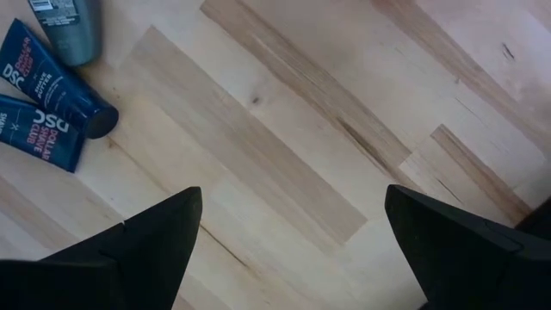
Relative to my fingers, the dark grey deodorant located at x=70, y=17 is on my left.
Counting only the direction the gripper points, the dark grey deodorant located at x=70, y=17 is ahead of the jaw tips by 104 mm.
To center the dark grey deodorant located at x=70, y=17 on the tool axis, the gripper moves 143 mm to the left and 76 mm up.
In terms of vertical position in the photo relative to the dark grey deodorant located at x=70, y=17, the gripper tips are further down.
